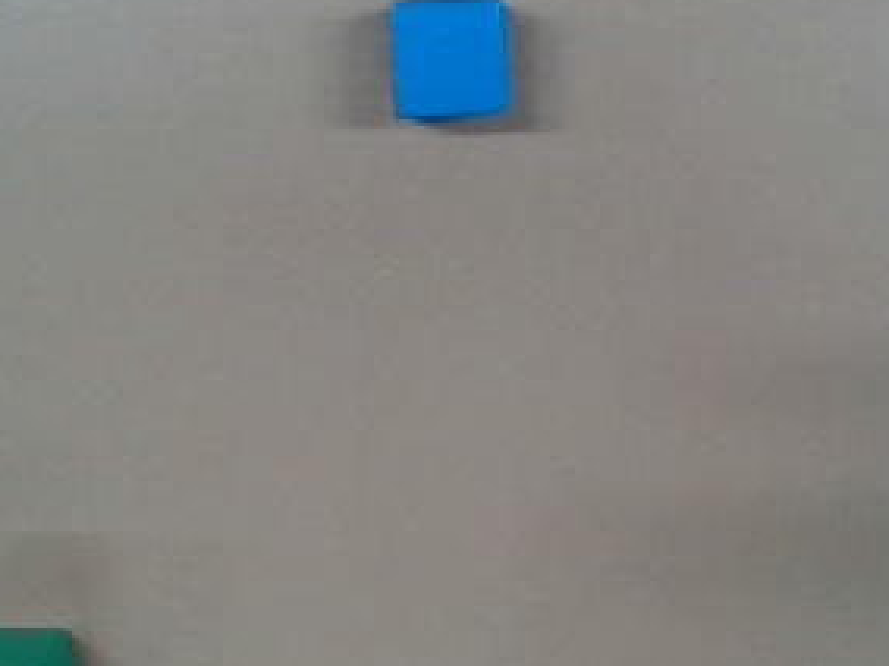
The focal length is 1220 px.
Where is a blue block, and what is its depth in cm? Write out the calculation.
Position in the image: (450, 45)
Opposite edges: (389, 63), (505, 55)
Size in pixels = sqrt((505 - 389)^2 + (63 - 55)^2) = 116 px
Actual size ≈ 5.0 cm
Distance from the camera = focal length * actual size / size in pixels = 1220 * 5.0 / 116 = 52.6 cm
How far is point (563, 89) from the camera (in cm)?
57.1
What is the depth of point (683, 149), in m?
0.58
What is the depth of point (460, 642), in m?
0.63
